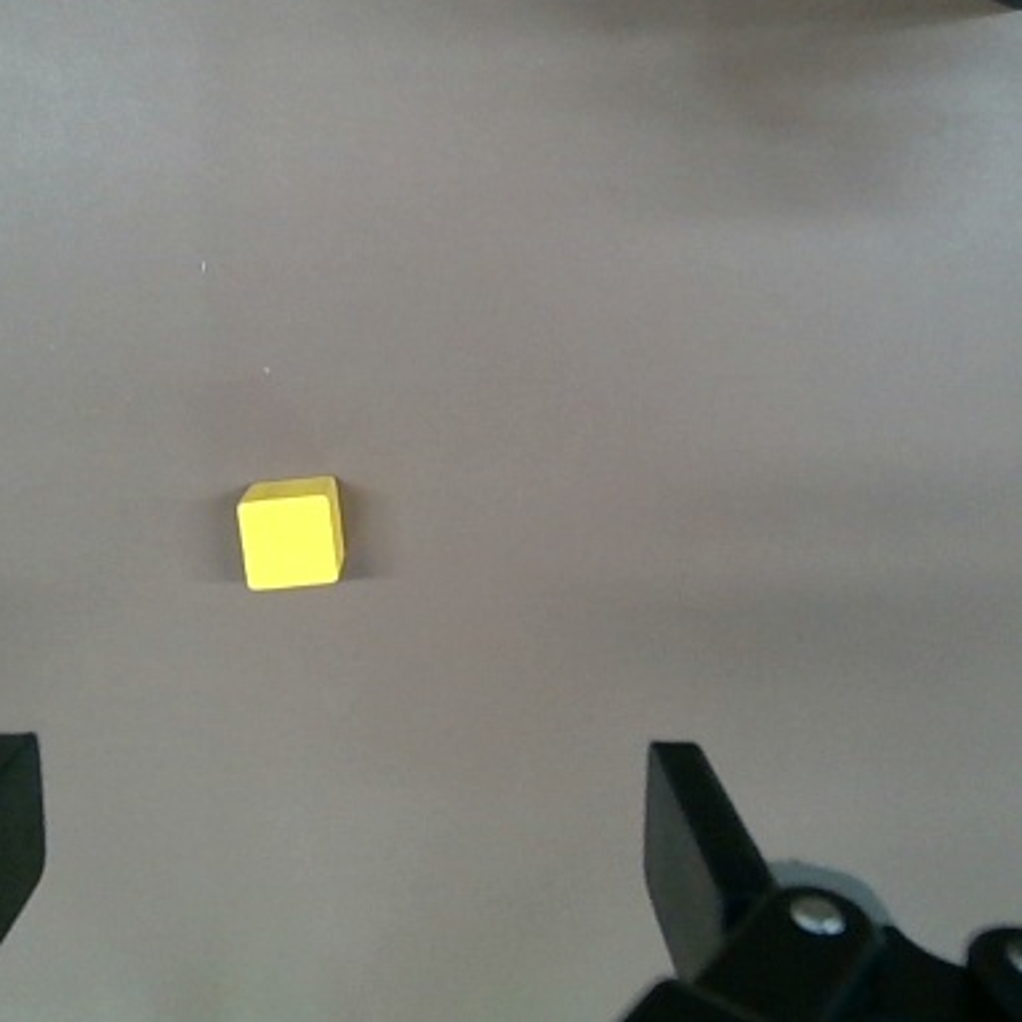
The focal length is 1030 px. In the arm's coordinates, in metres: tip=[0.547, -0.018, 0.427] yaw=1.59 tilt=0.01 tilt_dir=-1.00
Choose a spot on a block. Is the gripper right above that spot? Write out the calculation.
Block: at (291, 538)
Where the gripper would land: (405, 405)
Gap right in the picture ~ -0.060 m
Gap up in the picture ~ -0.064 m
Picture right, in the arm's axes = (cos(yaw), sin(yaw)) = (cos(1.59), sin(1.59)) = (-0.019, 1.000)
Picture up, in the arm's axes = (-sin(yaw), cos(yaw)) = (-1.000, -0.019)
Move = gap right * picture right + gap up * picture up = -0.060 * (-0.019, 1.000) + (-0.064) * (-1.000, -0.019) = (0.065, -0.059) m
Goal = tip + move = (0.547, -0.018) + (0.065, -0.059) = (0.612, -0.077) m
Distance to move = sqrt(0.065**2 + (-0.059)**2) = 0.088 m
Lined up (within 0.02 m)? 0.088 >= 0.02, so no
